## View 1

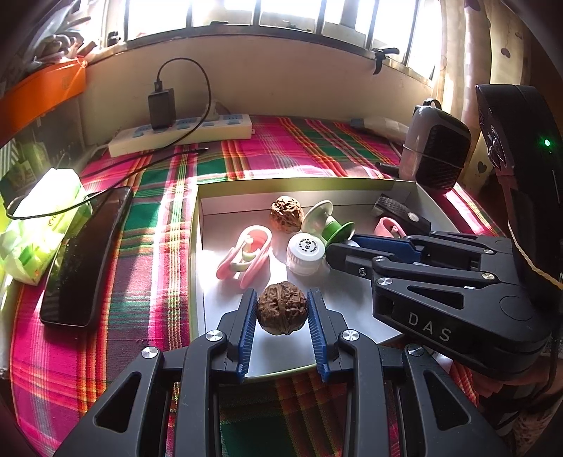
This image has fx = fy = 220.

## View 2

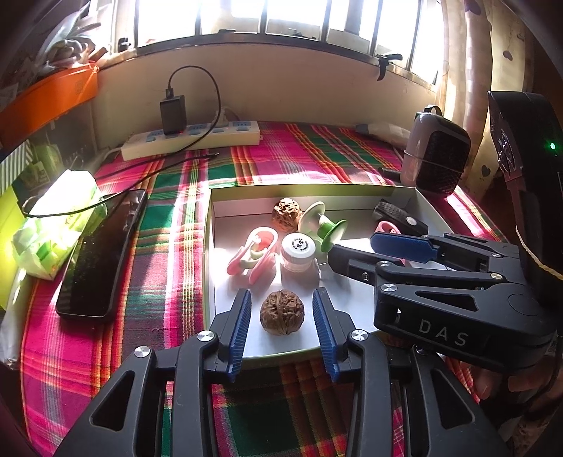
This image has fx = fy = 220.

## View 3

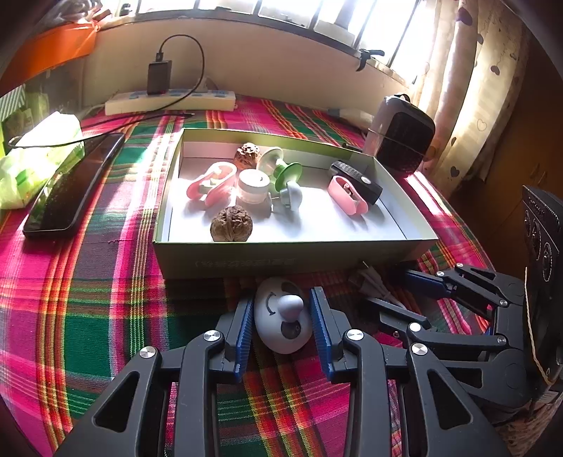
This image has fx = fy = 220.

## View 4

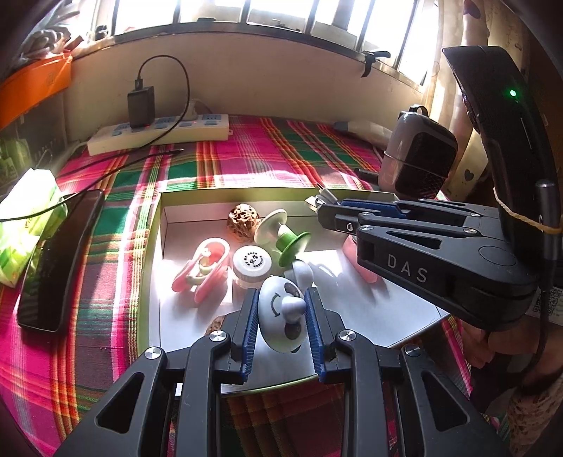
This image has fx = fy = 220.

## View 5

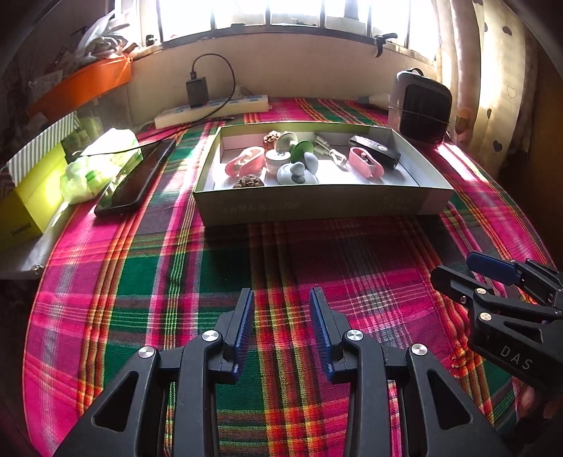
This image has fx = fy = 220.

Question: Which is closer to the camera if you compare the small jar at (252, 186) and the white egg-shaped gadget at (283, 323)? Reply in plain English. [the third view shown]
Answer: Should be the white egg-shaped gadget.

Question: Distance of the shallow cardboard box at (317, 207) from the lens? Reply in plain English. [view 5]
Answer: That's 17.0cm.

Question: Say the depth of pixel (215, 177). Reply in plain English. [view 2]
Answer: Close to 26.3cm.

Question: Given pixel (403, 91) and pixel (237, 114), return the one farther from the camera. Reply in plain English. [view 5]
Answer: The more distant is pixel (237, 114).

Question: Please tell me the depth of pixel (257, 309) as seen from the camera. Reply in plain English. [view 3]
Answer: That's 10.9cm.

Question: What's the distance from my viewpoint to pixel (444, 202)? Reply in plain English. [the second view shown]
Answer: Roughly 29.9cm from the viewpoint.

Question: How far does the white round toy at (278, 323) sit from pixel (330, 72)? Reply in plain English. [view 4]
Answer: Roughly 52.3cm in a straight line.

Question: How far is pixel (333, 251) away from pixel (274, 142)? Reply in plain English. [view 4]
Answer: The distance is about 23.6cm.

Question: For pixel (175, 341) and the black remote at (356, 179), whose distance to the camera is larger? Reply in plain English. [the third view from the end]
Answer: My answer is the black remote at (356, 179).

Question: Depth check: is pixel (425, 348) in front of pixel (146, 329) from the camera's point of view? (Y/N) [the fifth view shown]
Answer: Y

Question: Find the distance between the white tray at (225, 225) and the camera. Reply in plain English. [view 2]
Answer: Maybe 20.1cm.

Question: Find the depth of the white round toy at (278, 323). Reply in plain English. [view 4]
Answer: The depth is 10.5cm.

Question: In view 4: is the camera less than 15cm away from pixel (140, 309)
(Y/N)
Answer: Y

